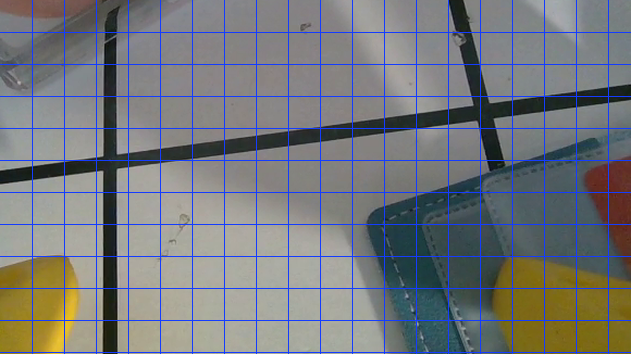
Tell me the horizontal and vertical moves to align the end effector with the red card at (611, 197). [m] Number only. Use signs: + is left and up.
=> (-0.072, 0.015)
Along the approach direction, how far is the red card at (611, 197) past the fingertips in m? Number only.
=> 0.009
